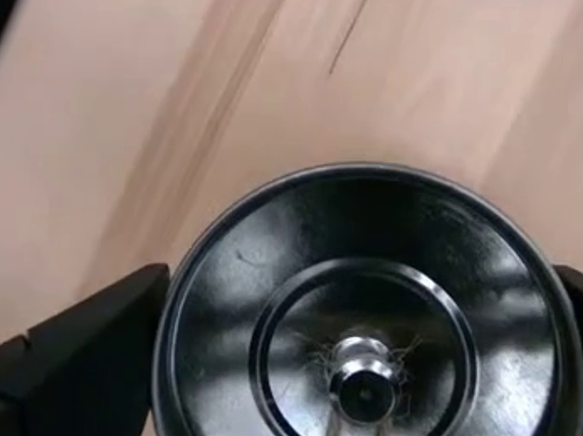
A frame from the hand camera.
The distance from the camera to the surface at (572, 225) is 19.4 centimetres.
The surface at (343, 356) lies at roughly 9.5 centimetres from the camera.
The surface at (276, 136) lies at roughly 20.3 centimetres from the camera.
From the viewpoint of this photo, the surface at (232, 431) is 10.0 centimetres away.
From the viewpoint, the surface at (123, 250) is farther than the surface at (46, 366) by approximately 14.7 centimetres.
